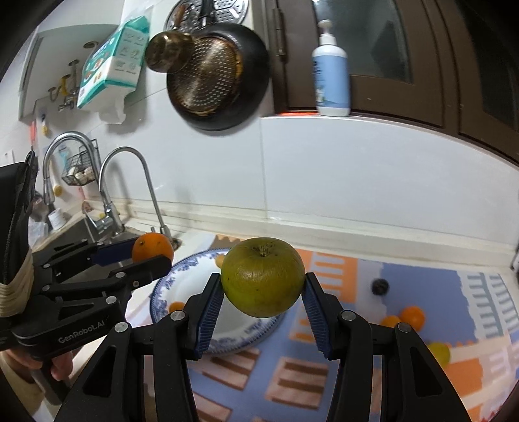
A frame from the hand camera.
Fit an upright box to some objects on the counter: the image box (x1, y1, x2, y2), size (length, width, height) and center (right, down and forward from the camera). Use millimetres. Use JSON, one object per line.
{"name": "dark round fruit", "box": [371, 279, 389, 296], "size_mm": [27, 18, 21], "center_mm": [184, 117, 251]}

